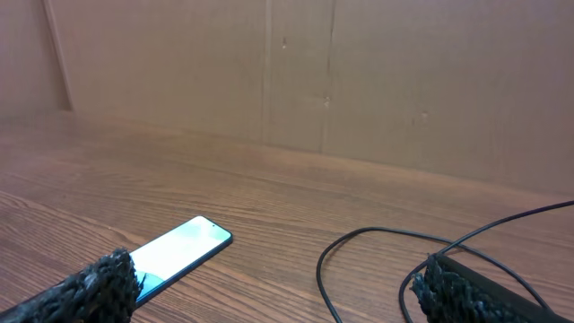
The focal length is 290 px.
Q1. Find the distance between the surface at column 500, row 174 and the camera.
A1. 53.5 cm

Q2. What's farther from the viewpoint: the surface at column 373, row 25 or the surface at column 560, row 231?
A2. The surface at column 373, row 25

Q3. Quick one: depth of the surface at column 360, row 272?
A3. 34.1 cm

Q4. If I'm looking through this camera, how far away is the surface at column 226, row 122?
A4. 72.9 cm

Q5. Estimate the distance from the camera to the surface at column 230, row 25.
A5. 63.7 cm

